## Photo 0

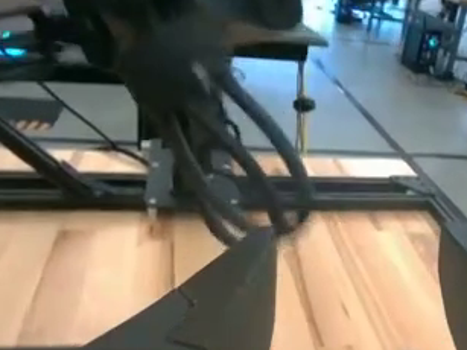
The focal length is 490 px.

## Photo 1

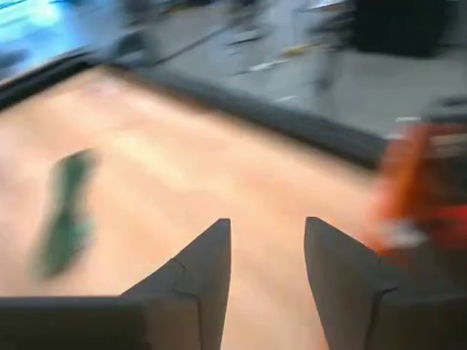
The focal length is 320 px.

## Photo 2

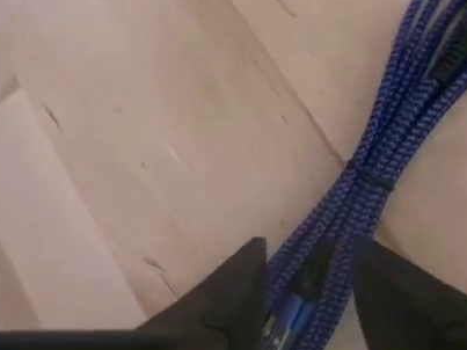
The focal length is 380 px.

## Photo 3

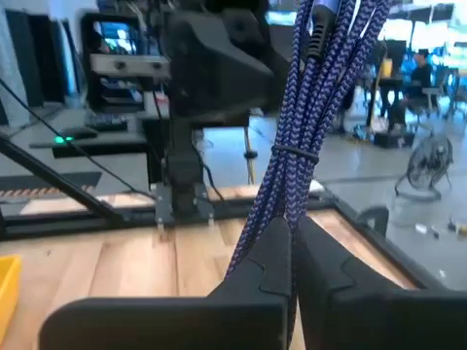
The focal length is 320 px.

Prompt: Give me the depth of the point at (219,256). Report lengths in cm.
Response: around 59.4 cm

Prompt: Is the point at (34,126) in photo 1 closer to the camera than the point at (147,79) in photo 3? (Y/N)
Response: N

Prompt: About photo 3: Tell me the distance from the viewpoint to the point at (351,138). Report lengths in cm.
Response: around 477.6 cm

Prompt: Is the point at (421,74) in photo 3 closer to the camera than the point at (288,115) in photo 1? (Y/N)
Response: N

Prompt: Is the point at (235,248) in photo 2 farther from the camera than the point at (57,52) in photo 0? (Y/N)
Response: N

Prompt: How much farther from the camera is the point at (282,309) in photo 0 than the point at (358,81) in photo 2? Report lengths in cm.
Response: 40.7 cm

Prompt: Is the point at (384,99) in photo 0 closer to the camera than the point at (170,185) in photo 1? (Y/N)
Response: N

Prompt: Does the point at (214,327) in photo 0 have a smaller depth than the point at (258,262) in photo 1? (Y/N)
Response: Y

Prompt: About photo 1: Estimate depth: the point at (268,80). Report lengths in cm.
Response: around 228.5 cm

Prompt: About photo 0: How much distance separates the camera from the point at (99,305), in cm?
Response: around 53.4 cm

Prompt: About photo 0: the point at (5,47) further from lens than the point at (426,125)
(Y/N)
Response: N

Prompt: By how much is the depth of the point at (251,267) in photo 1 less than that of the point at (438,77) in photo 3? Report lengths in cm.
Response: 414.8 cm

